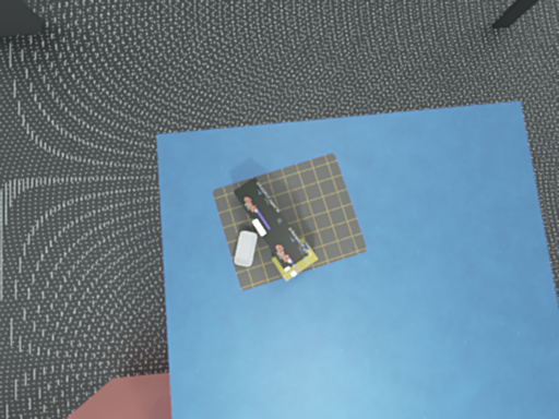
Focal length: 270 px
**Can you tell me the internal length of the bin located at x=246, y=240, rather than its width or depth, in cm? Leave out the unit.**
8.5

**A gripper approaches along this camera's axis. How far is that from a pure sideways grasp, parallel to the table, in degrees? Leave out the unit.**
85

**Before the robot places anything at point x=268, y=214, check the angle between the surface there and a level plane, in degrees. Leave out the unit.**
17

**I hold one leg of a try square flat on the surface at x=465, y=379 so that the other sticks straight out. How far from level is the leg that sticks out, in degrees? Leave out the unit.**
90

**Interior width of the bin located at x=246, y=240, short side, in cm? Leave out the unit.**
3.9

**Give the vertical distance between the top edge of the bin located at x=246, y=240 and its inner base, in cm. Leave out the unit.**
1.3

